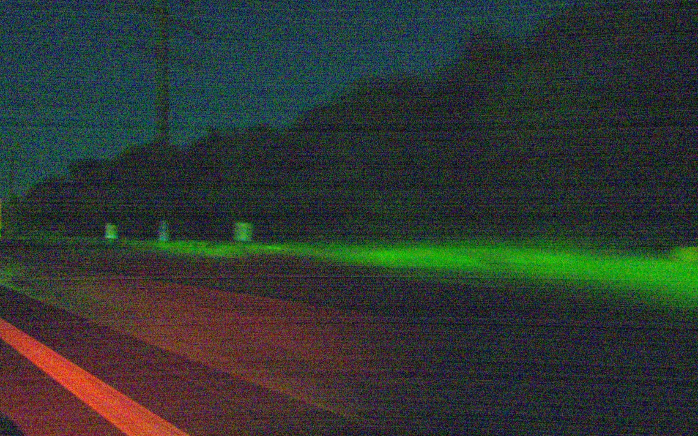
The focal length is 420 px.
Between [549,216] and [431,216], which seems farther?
[431,216]

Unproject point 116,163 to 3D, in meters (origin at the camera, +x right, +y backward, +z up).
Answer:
(-37.44, -67.91, 8.48)

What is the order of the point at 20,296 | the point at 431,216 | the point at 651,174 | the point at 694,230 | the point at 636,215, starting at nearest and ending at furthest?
the point at 20,296
the point at 694,230
the point at 636,215
the point at 651,174
the point at 431,216

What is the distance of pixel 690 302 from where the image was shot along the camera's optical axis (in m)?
2.71

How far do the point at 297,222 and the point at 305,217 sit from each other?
1781 mm

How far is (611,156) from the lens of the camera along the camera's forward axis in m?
21.0

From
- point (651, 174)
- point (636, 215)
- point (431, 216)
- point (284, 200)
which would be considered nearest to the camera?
point (636, 215)

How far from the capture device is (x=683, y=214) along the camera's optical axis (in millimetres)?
19109

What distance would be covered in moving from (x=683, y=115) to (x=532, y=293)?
2729 centimetres

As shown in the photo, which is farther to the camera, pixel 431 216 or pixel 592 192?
pixel 431 216

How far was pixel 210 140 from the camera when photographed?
5526 cm

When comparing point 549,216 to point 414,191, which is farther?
point 414,191

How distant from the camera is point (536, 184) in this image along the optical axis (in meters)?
25.8

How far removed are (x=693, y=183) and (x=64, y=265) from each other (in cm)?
2371

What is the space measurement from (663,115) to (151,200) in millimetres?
50046

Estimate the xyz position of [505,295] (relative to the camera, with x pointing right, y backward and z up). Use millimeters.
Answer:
(1128, -3038, -542)

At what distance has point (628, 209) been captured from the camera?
901 inches

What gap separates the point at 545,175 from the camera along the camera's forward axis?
1005 inches

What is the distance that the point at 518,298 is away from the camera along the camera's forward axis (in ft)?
9.75

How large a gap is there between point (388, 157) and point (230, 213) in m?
18.5

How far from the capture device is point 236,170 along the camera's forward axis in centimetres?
3664

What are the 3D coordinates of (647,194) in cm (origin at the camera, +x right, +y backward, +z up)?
(1643, -2338, 125)

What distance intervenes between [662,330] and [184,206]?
5237 cm
